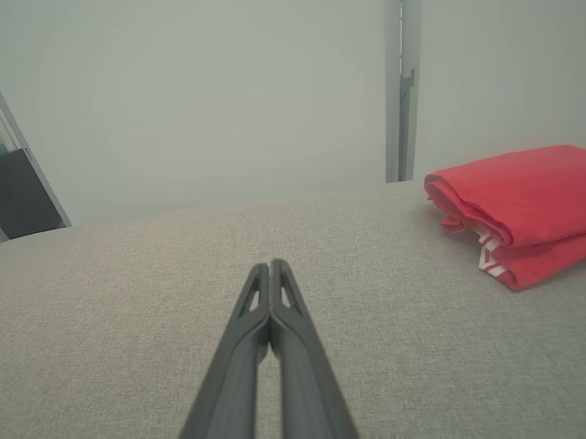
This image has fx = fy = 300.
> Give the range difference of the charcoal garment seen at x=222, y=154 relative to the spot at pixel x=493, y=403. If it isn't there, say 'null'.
null
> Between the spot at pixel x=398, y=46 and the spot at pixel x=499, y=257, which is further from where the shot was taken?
The spot at pixel x=398, y=46.
